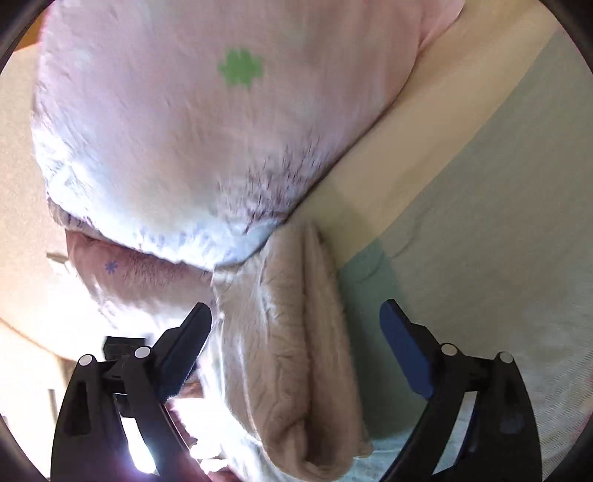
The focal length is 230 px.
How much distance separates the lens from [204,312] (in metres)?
0.100

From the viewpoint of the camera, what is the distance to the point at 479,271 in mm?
98

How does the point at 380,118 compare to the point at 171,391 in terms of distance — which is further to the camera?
the point at 380,118

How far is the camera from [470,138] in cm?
9.9

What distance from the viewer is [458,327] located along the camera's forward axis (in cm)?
10.4

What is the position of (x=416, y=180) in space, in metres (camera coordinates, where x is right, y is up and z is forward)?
(0.083, 0.044, 0.136)

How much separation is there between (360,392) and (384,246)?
0.123 metres

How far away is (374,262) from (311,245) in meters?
0.056

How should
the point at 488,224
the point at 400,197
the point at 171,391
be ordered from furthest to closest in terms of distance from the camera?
the point at 400,197 > the point at 488,224 > the point at 171,391

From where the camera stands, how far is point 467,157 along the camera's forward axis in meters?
0.103

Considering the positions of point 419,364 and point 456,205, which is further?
point 456,205

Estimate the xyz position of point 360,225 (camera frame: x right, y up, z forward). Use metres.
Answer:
(0.053, 0.015, 0.178)

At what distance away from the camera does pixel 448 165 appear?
11.5 cm

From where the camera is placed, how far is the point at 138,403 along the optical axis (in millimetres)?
42

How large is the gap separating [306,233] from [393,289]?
9.1cm

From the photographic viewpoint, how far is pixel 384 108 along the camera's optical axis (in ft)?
0.508

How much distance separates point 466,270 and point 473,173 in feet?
0.190

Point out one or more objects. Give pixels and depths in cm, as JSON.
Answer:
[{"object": "striped bedcover", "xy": [481, 185], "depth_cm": 9.7}]
